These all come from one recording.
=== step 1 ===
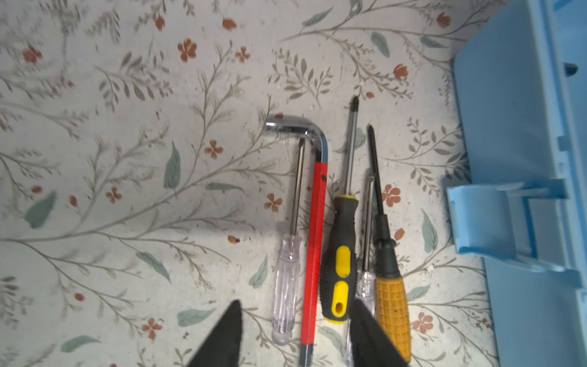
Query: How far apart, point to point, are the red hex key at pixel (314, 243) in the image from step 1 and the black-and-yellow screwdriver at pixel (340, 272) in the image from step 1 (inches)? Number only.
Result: 1.0
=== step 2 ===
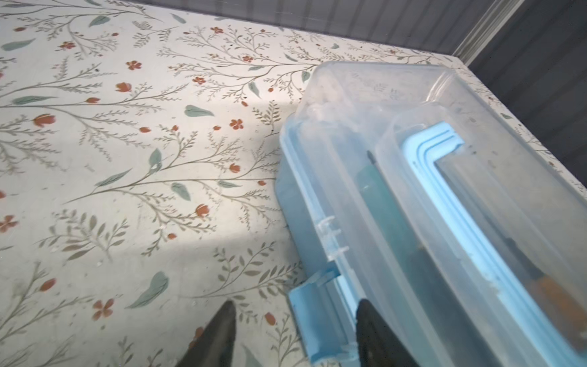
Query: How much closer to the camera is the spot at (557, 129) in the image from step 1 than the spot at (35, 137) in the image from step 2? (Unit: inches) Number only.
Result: 3.6
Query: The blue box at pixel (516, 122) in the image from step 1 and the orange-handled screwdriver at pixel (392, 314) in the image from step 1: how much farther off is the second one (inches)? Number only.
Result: 1.1
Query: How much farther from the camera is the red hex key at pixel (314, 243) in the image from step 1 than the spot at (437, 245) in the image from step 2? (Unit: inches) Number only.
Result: 2.8
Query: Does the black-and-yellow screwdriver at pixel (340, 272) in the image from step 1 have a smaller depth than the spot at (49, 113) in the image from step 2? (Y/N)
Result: Y.
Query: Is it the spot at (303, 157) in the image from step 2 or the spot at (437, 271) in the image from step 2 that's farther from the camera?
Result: spot at (303, 157) in the image from step 2
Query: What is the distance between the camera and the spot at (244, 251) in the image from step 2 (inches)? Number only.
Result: 7.6
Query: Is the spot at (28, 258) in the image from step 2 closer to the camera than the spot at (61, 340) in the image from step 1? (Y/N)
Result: Y.
